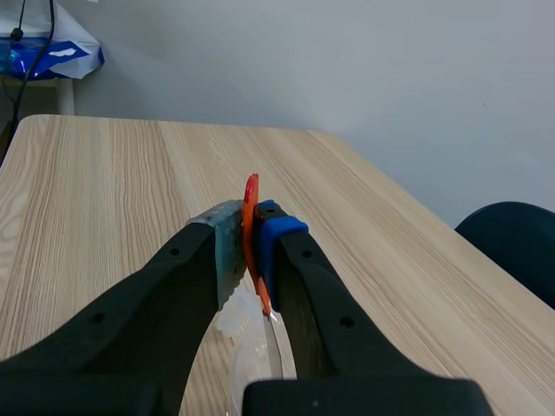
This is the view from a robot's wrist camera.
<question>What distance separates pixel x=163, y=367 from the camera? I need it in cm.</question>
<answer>7.8 cm</answer>
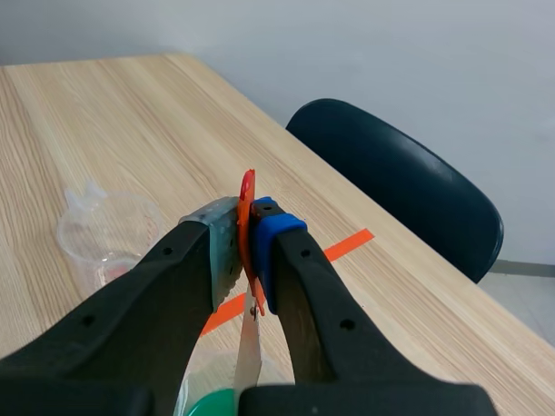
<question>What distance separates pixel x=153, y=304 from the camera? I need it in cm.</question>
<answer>7.5 cm</answer>
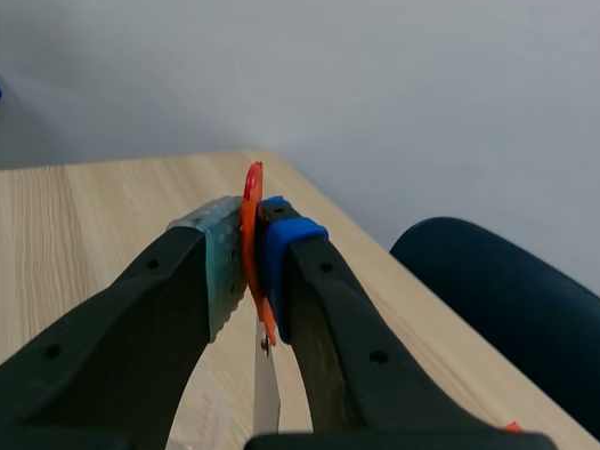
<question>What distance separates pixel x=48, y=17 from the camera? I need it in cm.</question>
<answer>81.1 cm</answer>
